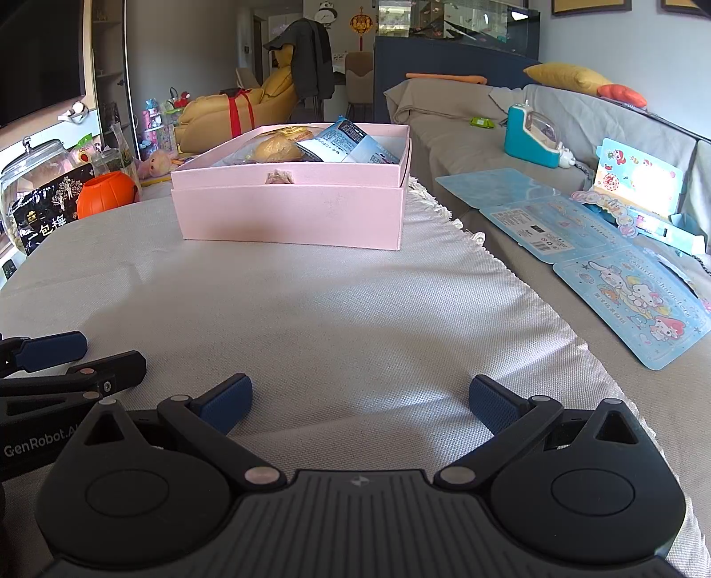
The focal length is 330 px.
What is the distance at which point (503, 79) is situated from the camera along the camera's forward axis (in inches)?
55.15

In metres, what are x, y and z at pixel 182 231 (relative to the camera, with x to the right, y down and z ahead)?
(-0.162, -0.062, 0.270)

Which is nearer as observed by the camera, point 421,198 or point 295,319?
point 295,319

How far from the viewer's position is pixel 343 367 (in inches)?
6.41

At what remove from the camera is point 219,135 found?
1.53 meters

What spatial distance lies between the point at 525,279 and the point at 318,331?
314mm

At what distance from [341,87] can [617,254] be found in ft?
11.82

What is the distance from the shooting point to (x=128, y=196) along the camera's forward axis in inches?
21.15

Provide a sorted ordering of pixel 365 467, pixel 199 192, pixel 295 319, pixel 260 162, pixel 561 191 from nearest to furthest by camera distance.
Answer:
pixel 365 467 < pixel 295 319 < pixel 199 192 < pixel 260 162 < pixel 561 191

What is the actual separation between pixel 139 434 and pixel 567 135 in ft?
4.83

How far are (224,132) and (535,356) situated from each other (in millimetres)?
1844

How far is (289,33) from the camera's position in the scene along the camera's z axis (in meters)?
1.33

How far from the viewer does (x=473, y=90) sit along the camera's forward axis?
136.1cm

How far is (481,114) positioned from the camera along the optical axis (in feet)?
4.48

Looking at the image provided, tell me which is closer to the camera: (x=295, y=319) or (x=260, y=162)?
(x=295, y=319)

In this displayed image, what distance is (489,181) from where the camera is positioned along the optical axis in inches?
26.52

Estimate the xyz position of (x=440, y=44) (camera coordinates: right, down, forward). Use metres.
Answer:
(0.428, -1.357, 1.352)
